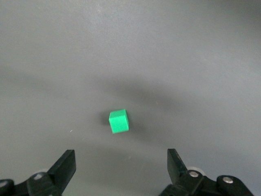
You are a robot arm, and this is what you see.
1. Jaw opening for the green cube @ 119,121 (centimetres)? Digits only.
3.9
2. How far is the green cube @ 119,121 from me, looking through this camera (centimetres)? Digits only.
32.7
